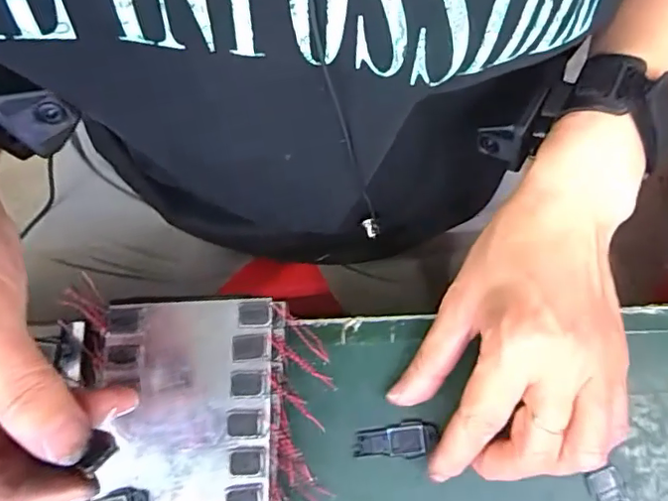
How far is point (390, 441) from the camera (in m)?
0.273
